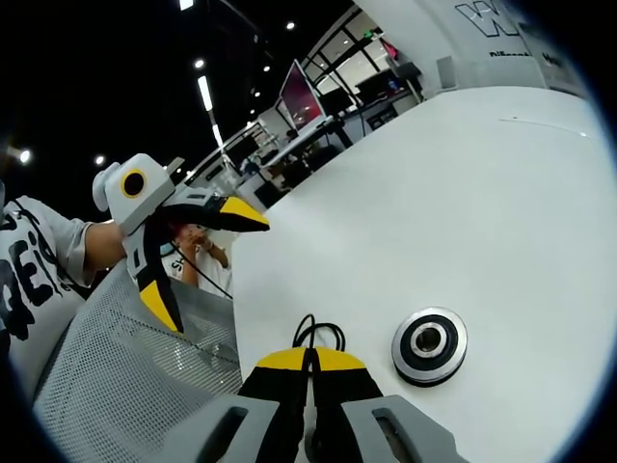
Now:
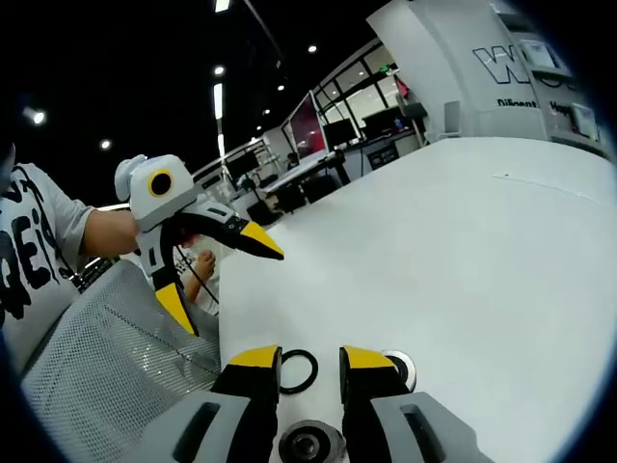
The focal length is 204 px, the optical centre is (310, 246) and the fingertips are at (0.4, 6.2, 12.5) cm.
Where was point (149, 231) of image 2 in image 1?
[133, 232]
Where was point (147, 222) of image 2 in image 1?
[130, 224]
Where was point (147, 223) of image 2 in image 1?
[130, 225]
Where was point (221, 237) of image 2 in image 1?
[205, 221]
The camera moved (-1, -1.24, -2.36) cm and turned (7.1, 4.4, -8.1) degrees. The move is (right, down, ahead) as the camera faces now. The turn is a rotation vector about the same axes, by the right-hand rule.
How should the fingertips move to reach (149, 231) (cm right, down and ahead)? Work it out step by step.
Same point in image 1: (133, 232)
Lens distortion: too large to triangulate
Estimated depth ≈ 16.6 cm
Right of the camera ≈ -17.0 cm
Down from the camera ≈ -1.6 cm
Offset = (right, down, depth) - fingertips = (-17.0, -1.6, 16.6) - (0.4, 6.2, 12.5) = (-17.4, -7.8, 4.1) cm
Between the fingers? no
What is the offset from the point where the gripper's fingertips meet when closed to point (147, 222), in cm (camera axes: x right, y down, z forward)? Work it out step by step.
Same point in image 1: (130, 224)
Lens distortion: too large to triangulate
Estimated depth ≈ 16.1 cm
Right of the camera ≈ -16.9 cm
Down from the camera ≈ -2.5 cm
Offset = (right, down, depth) - fingertips = (-16.9, -2.5, 16.1) - (0.4, 6.2, 12.5) = (-17.3, -8.7, 3.6) cm
Between the fingers? no
